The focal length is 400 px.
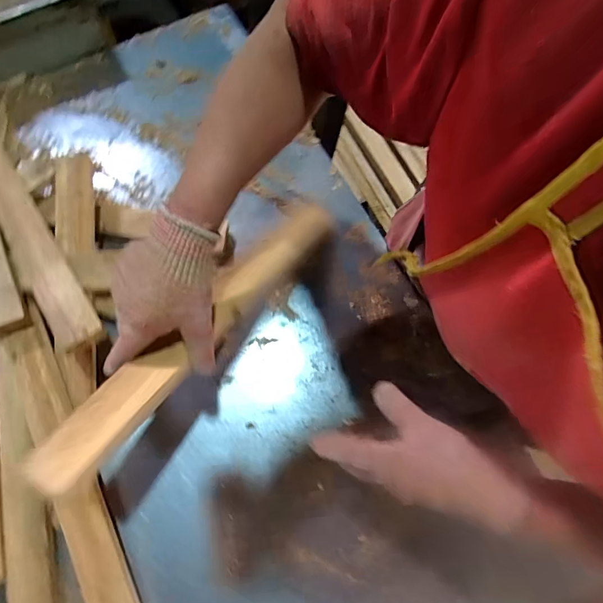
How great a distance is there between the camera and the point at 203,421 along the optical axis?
0.525 meters

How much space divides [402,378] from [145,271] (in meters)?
0.390

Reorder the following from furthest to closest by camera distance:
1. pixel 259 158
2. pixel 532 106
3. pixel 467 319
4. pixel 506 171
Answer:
pixel 259 158
pixel 467 319
pixel 506 171
pixel 532 106

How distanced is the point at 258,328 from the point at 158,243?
0.895ft

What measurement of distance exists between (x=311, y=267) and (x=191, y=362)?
299 millimetres

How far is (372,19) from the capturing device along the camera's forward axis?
26.1 centimetres

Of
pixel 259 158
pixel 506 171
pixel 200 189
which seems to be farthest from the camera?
pixel 259 158

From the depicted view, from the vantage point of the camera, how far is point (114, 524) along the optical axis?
1.518ft

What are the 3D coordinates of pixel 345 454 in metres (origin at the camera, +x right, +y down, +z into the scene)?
(0.042, 0.161, 0.425)

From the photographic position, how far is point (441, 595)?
49.1cm

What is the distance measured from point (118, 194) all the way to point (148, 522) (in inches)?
19.70

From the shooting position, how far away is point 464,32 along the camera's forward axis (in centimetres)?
21.0

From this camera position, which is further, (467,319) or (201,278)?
(201,278)

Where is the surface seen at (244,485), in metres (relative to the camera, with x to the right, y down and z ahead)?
(-0.078, 0.242, 0.514)

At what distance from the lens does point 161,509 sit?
1.597 feet

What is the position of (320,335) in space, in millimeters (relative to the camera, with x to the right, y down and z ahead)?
(23, 50, 585)

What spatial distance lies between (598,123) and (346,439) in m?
0.344

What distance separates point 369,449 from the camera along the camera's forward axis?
0.413m

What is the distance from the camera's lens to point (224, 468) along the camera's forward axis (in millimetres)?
515

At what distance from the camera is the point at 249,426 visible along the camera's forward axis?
1.750 ft

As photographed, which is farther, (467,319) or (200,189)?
(200,189)

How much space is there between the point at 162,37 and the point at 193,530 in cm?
86.1

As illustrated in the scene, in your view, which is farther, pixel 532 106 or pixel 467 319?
pixel 467 319
